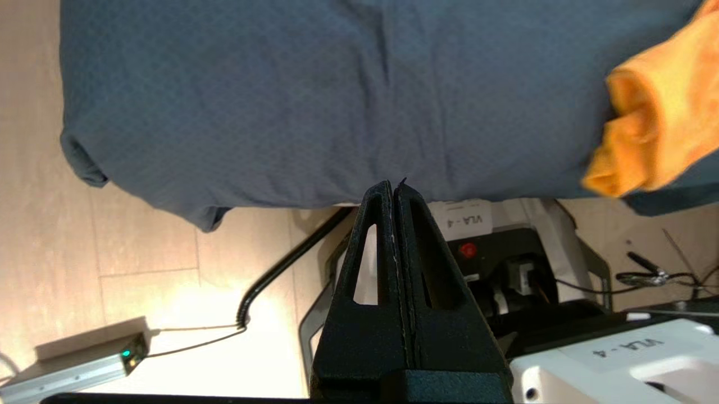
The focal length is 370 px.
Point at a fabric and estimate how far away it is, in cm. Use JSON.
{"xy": [263, 102], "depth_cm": 24.6}
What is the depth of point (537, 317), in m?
0.416
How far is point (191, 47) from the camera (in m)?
0.228
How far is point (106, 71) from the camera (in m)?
0.232
